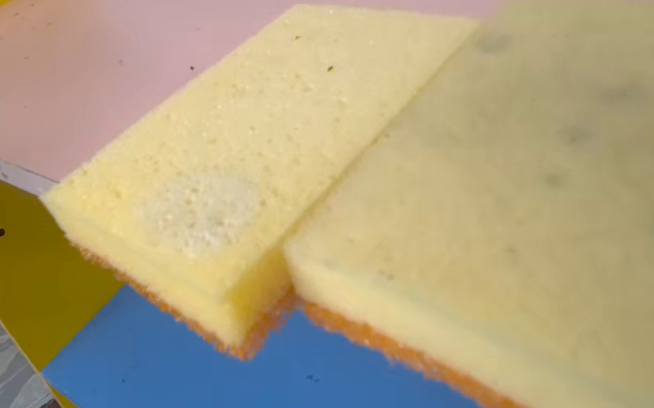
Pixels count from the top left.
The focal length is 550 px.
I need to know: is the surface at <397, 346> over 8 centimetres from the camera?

yes

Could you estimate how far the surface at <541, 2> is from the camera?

16.5 centimetres

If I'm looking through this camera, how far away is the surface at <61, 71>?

25.3 centimetres

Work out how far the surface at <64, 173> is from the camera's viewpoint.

18.5 centimetres

